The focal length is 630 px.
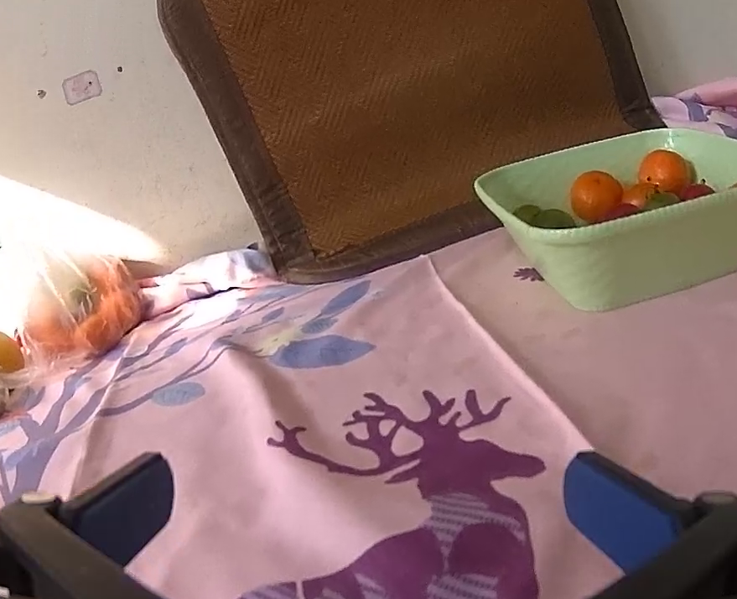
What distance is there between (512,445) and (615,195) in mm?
228

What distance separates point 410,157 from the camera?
542 mm

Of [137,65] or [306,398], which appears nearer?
[306,398]

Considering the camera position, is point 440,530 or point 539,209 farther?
point 539,209

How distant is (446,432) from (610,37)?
0.445 m

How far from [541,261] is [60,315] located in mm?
402

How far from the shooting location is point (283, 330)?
41.4 cm

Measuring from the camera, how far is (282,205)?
1.805ft

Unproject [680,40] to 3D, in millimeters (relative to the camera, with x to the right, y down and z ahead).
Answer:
(325, -273, 556)

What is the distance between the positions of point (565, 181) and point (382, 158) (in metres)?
0.172

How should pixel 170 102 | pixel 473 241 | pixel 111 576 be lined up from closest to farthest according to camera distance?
pixel 111 576, pixel 473 241, pixel 170 102

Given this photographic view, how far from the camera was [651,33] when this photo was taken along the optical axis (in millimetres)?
548

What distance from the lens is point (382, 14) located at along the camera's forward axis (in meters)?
0.497

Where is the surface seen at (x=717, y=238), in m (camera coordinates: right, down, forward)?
(0.183, -0.033, 0.291)

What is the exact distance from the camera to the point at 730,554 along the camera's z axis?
73 mm

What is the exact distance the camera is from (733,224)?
0.286m

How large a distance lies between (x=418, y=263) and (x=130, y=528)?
0.346 meters

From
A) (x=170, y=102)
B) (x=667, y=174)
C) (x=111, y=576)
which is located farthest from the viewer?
(x=170, y=102)

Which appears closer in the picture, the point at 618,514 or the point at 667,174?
the point at 618,514

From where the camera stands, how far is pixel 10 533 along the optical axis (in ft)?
0.270

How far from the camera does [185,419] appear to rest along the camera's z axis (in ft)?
1.115

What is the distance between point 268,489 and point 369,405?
0.224ft

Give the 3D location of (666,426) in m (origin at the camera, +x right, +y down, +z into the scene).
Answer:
(0.118, 0.050, 0.224)
